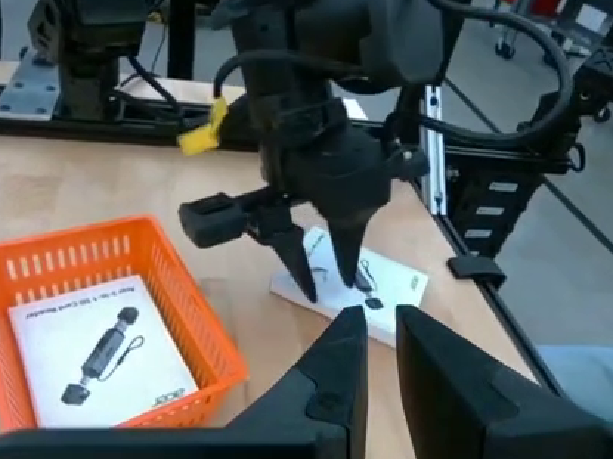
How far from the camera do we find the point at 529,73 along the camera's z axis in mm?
4042

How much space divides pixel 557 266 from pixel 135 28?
6.677ft

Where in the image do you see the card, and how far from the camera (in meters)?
[365,285], 0.411 meters

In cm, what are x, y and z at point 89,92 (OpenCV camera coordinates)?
(-21.4, -13.6, 48.6)

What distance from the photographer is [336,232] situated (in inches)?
13.52

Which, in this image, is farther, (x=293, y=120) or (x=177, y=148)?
(x=177, y=148)

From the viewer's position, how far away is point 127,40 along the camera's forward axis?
0.46 meters

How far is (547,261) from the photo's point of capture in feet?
6.66

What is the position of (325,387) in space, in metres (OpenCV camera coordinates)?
(0.003, 0.022, 0.068)

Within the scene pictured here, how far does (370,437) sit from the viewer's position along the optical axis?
303 mm

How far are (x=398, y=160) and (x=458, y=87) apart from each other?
11.019ft

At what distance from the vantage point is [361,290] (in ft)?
1.34

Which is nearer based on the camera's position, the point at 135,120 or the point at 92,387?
the point at 92,387

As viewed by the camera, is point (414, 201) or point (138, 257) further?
point (414, 201)

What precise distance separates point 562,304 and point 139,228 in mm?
1879

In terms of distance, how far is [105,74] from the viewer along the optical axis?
48.8cm

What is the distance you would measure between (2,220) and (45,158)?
0.10 metres

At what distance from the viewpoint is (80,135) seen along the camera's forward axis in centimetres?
49.8
